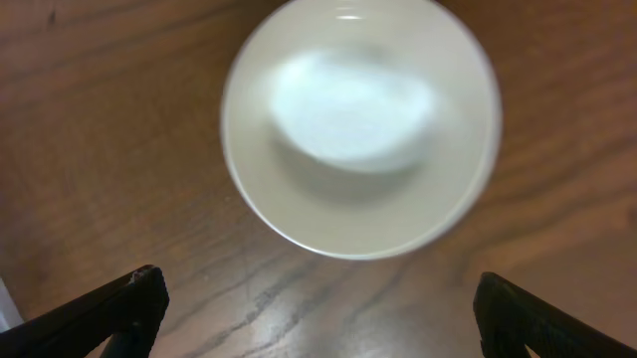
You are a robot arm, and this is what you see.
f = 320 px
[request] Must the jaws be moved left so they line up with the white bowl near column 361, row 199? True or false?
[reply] False
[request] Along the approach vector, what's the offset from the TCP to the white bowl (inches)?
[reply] 3.5 inches
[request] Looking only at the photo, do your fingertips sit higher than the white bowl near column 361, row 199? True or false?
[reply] False
